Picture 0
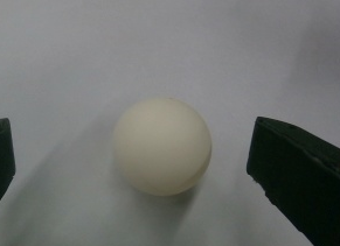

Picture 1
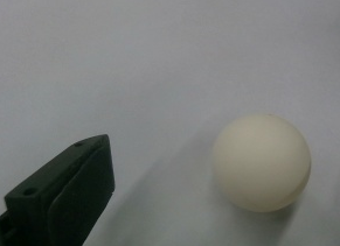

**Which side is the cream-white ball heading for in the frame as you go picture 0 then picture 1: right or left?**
right

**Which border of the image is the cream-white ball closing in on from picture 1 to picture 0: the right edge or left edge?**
left edge

